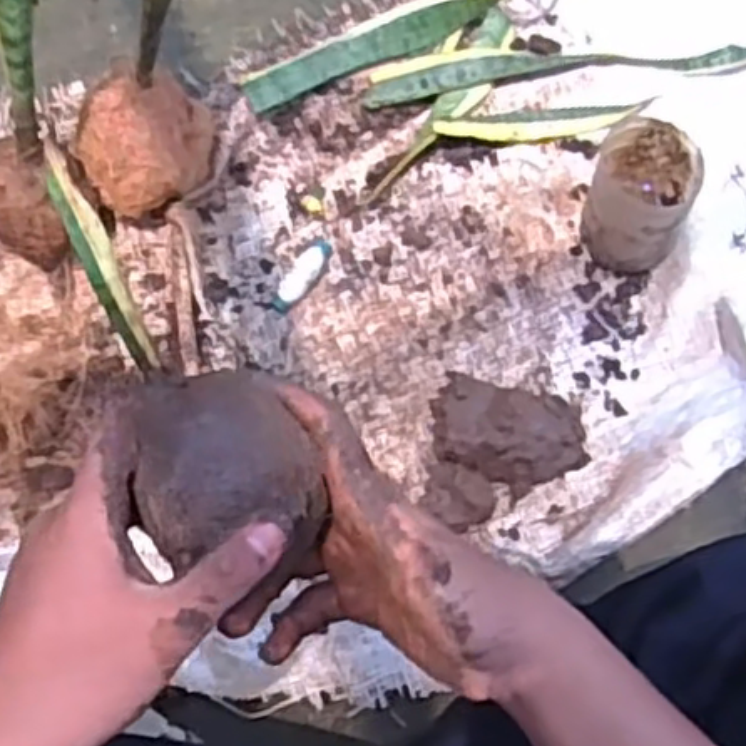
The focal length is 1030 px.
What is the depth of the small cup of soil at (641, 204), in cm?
69.7
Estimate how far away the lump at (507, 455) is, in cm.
67.3
